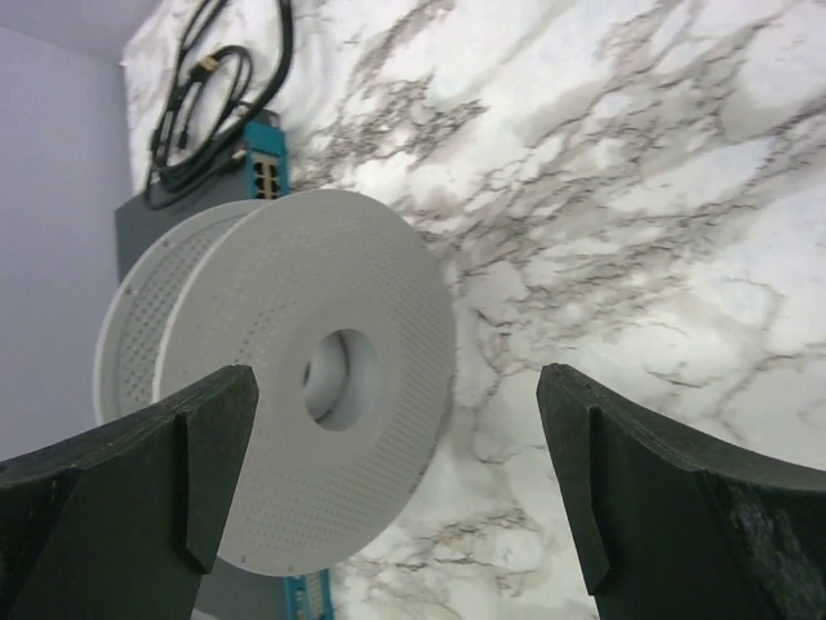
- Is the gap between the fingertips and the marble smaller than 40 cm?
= Yes.
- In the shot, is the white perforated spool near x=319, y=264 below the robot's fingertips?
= No.
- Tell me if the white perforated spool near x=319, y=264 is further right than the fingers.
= No.
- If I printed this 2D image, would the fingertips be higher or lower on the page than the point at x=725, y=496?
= Higher.
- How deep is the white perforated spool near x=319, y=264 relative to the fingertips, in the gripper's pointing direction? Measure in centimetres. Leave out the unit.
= 9.7
